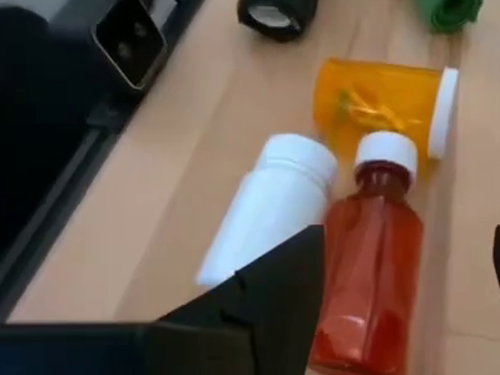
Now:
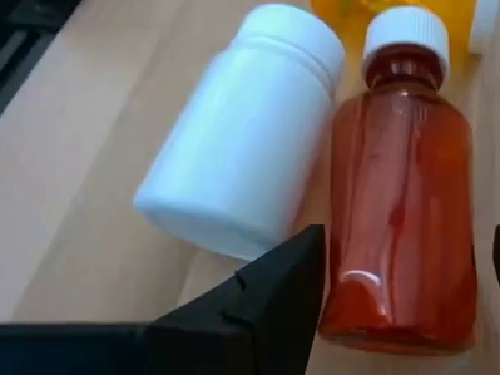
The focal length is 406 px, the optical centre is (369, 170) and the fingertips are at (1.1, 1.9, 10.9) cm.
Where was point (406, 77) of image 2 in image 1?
[382, 185]
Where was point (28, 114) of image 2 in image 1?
[102, 198]
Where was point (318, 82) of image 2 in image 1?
[318, 188]
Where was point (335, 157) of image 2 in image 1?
[328, 241]
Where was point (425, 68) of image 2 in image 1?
[396, 178]
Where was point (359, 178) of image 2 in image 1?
[340, 265]
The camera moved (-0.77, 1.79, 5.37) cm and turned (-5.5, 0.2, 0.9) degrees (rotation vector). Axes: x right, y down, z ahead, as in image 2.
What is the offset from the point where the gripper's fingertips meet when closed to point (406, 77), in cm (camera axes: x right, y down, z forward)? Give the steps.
In image 1: (382, 185)
Lens distortion: small
Without the rotation = (382, 185) rotated by (5.5, -0.2, -0.9) degrees = (381, 146)
Disparity in y = 146 - 77 = 69 px
Pixels from centre = 146 - 170 = -24 px
Depth = (focal length × move down - pixels from centre × move ahead) / disparity = (406 × 1.79 - (-24) × 5.37) / 69 = (726.74 - (-128.88)) / 69 = 855.62 / 69 = 12.4 cm
Right of the camera = (x - centre x) × depth / focal length = (406 - 369) × 12.4 / 406 = 1.1 cm
Down from the camera = (y - centre y) × depth / focal length = (77 - 170) × 12.4 / 406 = -2.8 cm
Offset = (right, down, depth) - fingertips = (1.1, -2.8, 12.4) - (1.1, 1.9, 10.9) = (0.0, -4.7, 1.5) cm
Would closing now pinch that exact spot? no
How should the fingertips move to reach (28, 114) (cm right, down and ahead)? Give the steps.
In image 1: (102, 198)
Lens distortion: small
Without the rotation = (102, 198) rotated by (5.5, -0.2, -0.9) degrees = (101, 163)
Disparity in x = 101 - 28 = 73 px
Pixels from centre = 101 - 369 = -268 px
Depth = (focal length × move right - pixels from centre × move ahead) / disparity = (406 × (-0.77) - (-268) × 5.37) / 73 = (-312.62 - (-1439.16)) / 73 = 1126.54 / 73 = 15.4 cm
Right of the camera ≈ -13.1 cm
Down from the camera ≈ -2.2 cm
Offset = (right, down, depth) - fingertips = (-13.1, -2.2, 15.4) - (1.1, 1.9, 10.9) = (-14.2, -4.1, 4.5) cm
Would closing now pinch that exact spot? no
